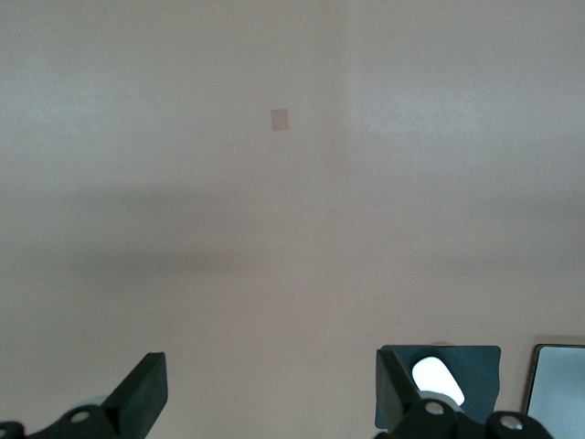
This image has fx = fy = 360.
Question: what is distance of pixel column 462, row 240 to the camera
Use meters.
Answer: Its depth is about 0.55 m.

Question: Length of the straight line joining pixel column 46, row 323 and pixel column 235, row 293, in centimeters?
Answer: Just about 31 cm.

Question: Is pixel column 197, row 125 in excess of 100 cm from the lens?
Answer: no

